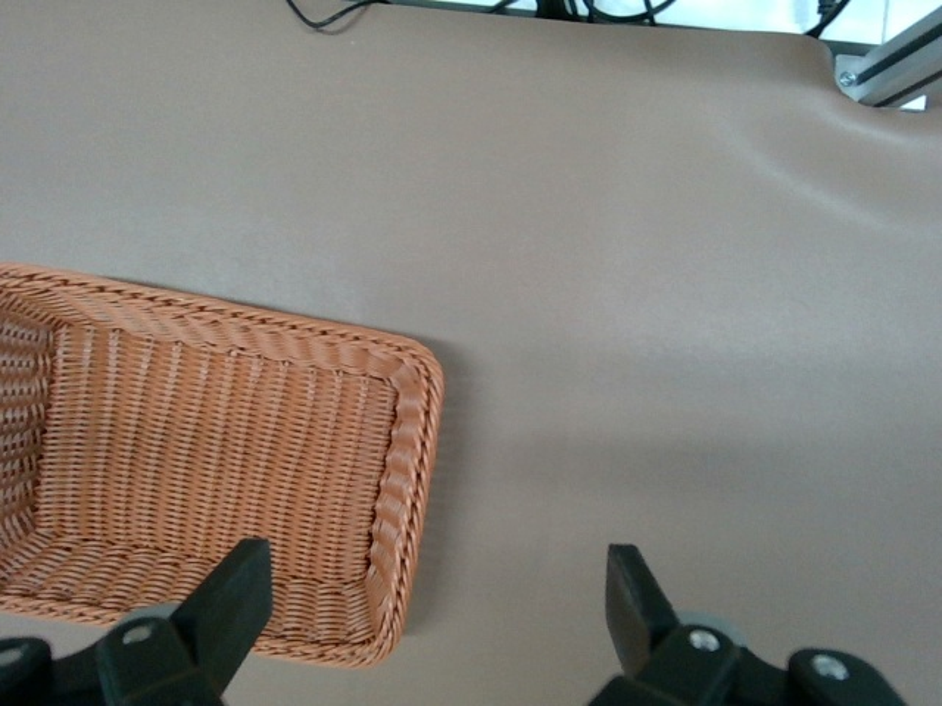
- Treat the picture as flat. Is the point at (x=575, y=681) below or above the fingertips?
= below
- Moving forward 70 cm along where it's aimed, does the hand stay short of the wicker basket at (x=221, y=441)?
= no
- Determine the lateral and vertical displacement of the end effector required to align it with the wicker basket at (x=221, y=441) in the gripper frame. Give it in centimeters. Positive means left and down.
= [19.6, 3.1]
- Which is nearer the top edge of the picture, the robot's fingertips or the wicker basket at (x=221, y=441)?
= the wicker basket at (x=221, y=441)
